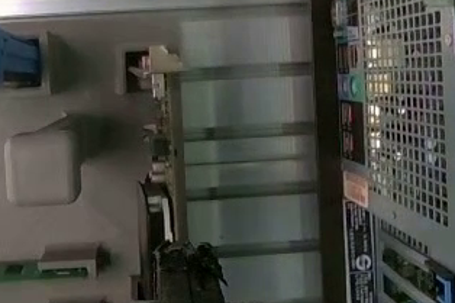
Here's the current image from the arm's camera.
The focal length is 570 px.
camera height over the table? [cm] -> 37.6 centimetres
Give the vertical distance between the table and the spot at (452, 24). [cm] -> 15.0 centimetres
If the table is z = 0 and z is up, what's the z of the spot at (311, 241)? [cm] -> 0.0 centimetres
